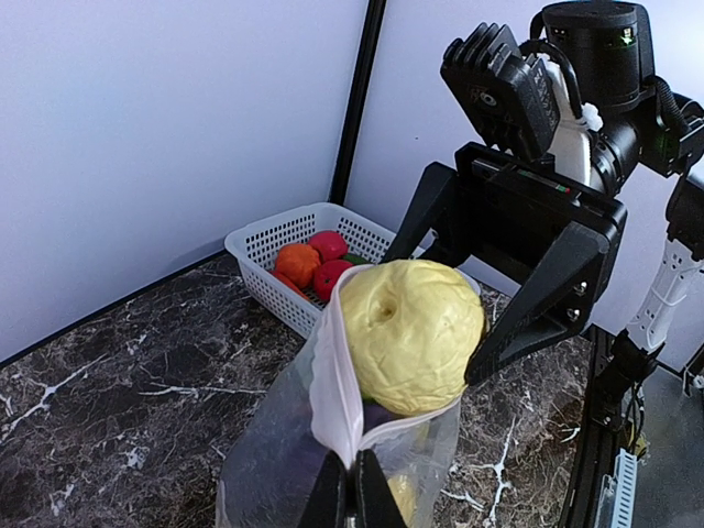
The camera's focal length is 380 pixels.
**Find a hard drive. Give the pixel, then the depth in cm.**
hard drive not found

**Say how far the pale zipper strip at (332, 385) is from pixel (321, 106). In cm, please. Digits only.**
80.5

**how far apart the cabbage at (409, 333) and pixel (499, 353)
In cm, please. Digits only.**
4.3

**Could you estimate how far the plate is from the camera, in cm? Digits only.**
plate not visible

